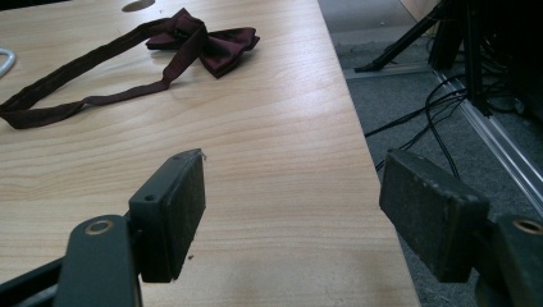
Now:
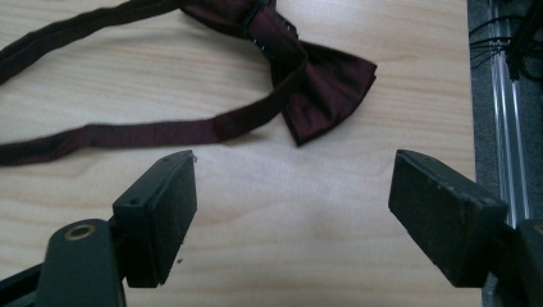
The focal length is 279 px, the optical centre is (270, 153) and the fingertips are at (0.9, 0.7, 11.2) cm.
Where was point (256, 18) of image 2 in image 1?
[179, 20]
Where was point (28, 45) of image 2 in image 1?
[60, 72]
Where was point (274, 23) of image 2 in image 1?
[187, 18]
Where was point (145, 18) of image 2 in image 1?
[127, 50]
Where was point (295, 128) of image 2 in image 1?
[209, 65]
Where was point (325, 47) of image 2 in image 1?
[223, 31]
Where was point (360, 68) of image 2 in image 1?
[245, 32]
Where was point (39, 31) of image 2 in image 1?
[67, 64]
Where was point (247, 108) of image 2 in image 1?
[176, 55]
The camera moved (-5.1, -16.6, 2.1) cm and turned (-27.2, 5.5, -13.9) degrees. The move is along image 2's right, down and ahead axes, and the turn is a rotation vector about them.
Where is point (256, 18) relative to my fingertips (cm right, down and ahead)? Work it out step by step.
Match in image 1: (179, 20)
Lens distortion: small
Corrected for the turn = (179, 20) rotated by (27.2, -5.5, 13.9) degrees = (168, -266)
Disparity in y = -266 - 18 = -284 px
Pixels from centre = -266 - 153 = -419 px
Depth = (focal length * move down - pixels from centre * move ahead) / disparity = (279 * (-16.6) - (-419) * 2.1) / (-284) = (-4631.4 - (-879.9)) / (-284) = -3751.5 / (-284) = 13.2 cm
Right of the camera = (x - centre x) * depth / focal length = (256 - 270) * 13.2 / 279 = -0.7 cm
Down from the camera = (y - centre y) * depth / focal length = (18 - 153) * 13.2 / 279 = -6.4 cm
Offset = (right, down, depth) - fingertips = (-0.7, -6.4, 13.2) - (0.9, 0.7, 11.2) = (-1.6, -7.1, 2.0) cm
Between the fingers? no
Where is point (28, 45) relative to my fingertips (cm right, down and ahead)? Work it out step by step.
Match in image 1: (60, 72)
Lens distortion: small
Corrected for the turn = (60, 72) rotated by (27.2, -5.5, 13.9) degrees = (-27, -223)
Disparity in y = -223 - 45 = -268 px
Pixels from centre = -223 - 153 = -376 px
Depth = (focal length * move down - pixels from centre * move ahead) / disparity = (279 * (-16.6) - (-376) * 2.1) / (-268) = (-4631.4 - (-789.6)) / (-268) = -3841.8 / (-268) = 14.3 cm
Right of the camera = (x - centre x) * depth / focal length = (28 - 270) * 14.3 / 279 = -12.4 cm
Down from the camera = (y - centre y) * depth / focal length = (45 - 153) * 14.3 / 279 = -5.5 cm
Offset = (right, down, depth) - fingertips = (-12.4, -5.5, 14.3) - (0.9, 0.7, 11.2) = (-13.3, -6.2, 3.1) cm
Between the fingers? no
